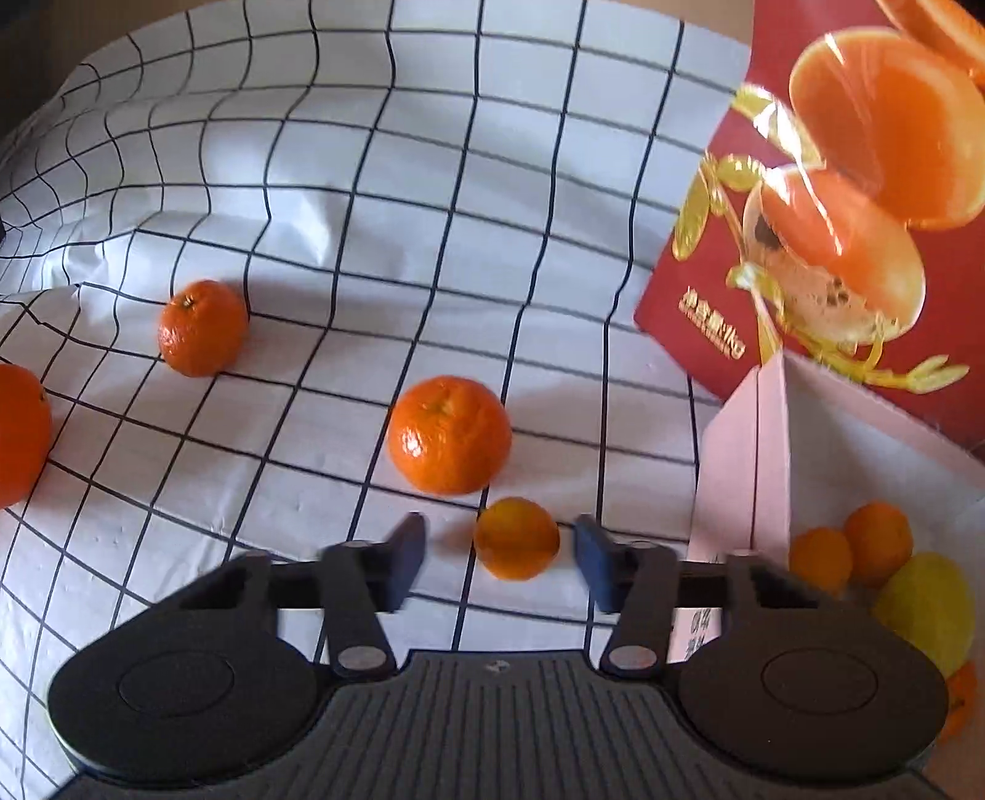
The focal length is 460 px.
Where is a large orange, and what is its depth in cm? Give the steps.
Pixel: (449, 437)
Endpoints: (387, 435), (511, 435)
Apparent size = 511 − 387 = 124 px
Actual size ≈ 4.6 cm
Distance from the camera = focal length × actual size ÷ apparent size = 460 × 4.6 ÷ 124 = 17.1 cm
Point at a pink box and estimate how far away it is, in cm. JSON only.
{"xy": [801, 445], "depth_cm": 17.7}
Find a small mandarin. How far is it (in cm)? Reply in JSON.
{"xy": [819, 554], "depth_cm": 15.0}
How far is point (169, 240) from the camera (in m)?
0.192
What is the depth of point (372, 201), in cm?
19.3
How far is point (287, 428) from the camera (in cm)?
18.9
